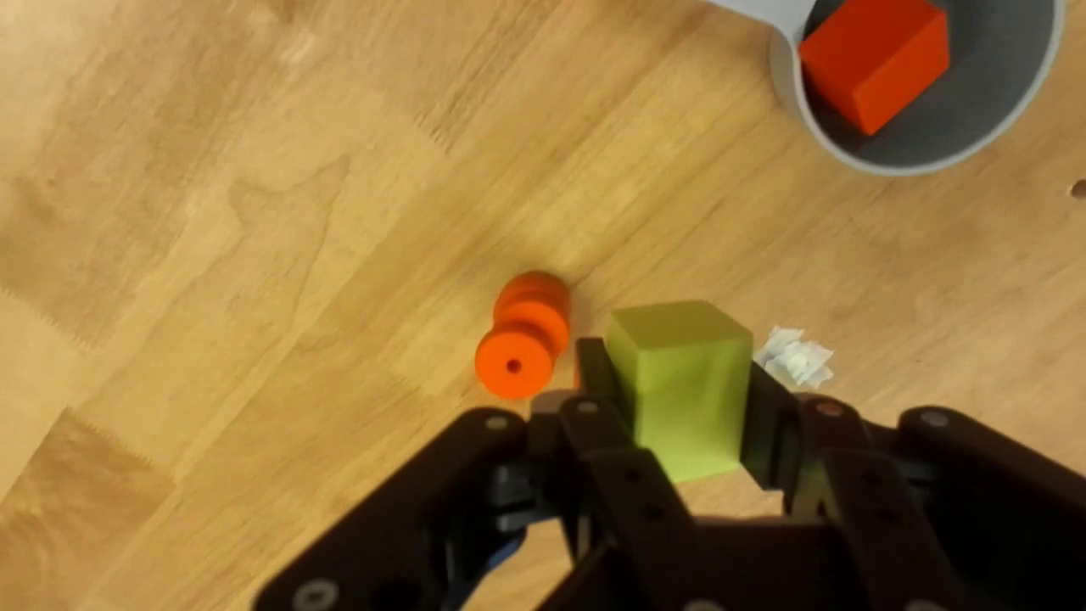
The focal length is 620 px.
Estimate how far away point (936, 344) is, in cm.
31.9
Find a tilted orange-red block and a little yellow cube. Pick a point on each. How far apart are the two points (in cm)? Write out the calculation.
Tilted orange-red block: at (879, 54), depth ≈ 19.6 cm
Little yellow cube: at (695, 400), depth ≈ 14.2 cm
Offset in the image plane ≈ 12.3 cm
Depth offset = 19.6 − 14.2 = 5.4 cm
Straight-line distance = √(offset in the image plane² + depth offset²) = √(12.3² + 5.4²) = 13.4 cm
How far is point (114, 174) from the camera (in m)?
0.304
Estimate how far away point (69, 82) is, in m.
0.287
